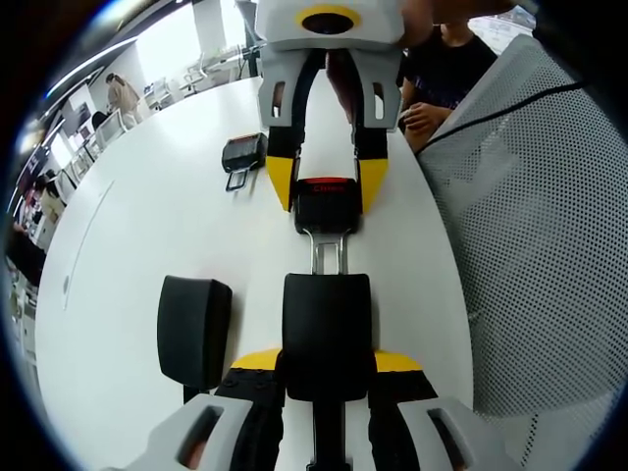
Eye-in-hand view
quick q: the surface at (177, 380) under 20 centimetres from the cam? yes
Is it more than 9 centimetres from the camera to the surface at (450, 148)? yes
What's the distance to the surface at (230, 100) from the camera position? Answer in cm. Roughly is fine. 32 centimetres
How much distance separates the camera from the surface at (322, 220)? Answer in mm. 153 millimetres
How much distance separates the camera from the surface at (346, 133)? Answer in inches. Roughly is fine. 9 inches
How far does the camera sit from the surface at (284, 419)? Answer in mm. 100 millimetres
